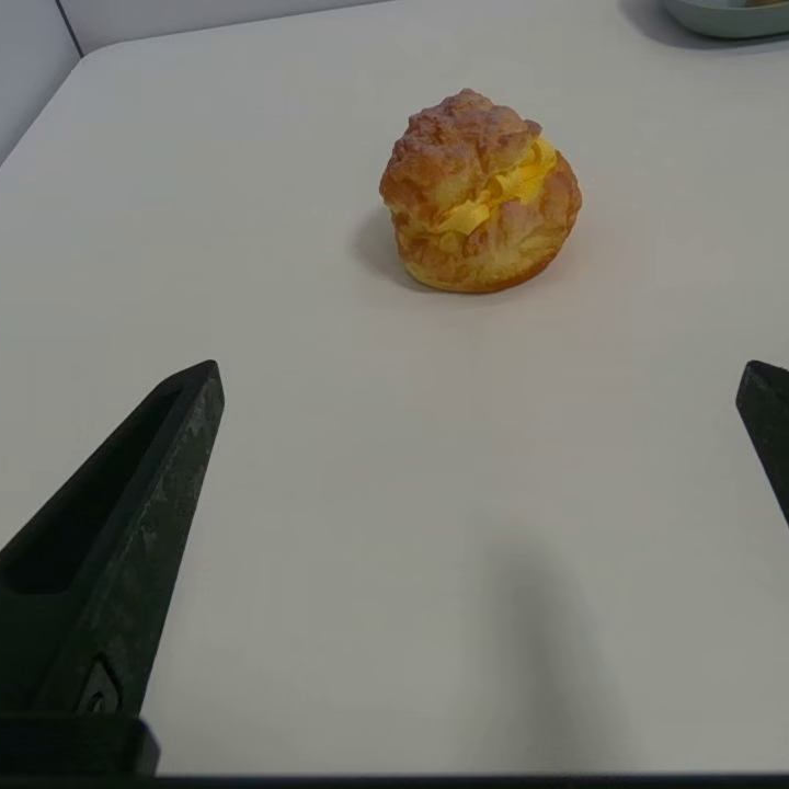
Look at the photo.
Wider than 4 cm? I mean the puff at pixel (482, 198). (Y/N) Y.
